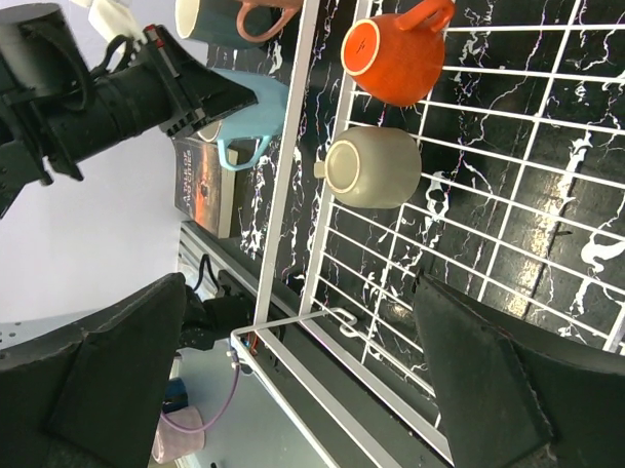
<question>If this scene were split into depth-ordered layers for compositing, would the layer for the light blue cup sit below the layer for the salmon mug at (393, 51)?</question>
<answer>yes</answer>
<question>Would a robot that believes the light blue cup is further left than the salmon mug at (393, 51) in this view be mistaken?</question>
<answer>no</answer>
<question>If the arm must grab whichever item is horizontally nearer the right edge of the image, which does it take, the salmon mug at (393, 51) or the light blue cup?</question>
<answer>the salmon mug</answer>
